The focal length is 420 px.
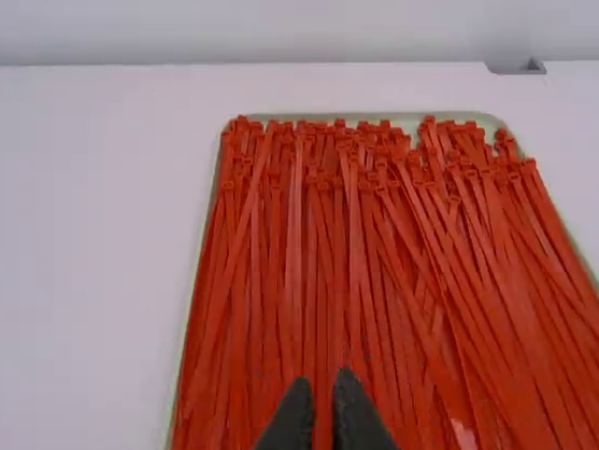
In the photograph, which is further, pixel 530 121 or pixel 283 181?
pixel 530 121

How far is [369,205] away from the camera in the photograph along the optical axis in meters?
0.302

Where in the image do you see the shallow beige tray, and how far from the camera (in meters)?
(488, 117), 0.391 meters

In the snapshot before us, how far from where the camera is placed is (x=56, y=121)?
1.341 ft

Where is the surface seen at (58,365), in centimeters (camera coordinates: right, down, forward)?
(-13.5, 7.9, 23.7)

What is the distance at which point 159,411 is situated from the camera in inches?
8.53

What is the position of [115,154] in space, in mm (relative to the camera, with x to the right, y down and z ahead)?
(-158, -61, 372)

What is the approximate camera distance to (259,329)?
0.244 metres

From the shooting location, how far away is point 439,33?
48.8cm

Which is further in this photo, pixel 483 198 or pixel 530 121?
pixel 530 121

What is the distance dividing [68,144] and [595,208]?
0.446 meters

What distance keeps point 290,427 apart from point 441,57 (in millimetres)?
529

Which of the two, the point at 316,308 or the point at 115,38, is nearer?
the point at 316,308

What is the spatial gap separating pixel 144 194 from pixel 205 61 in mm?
246

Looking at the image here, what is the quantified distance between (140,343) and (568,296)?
263 millimetres

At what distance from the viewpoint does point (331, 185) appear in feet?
1.072

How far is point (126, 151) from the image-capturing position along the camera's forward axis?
1.228ft

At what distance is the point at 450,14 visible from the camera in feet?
1.552
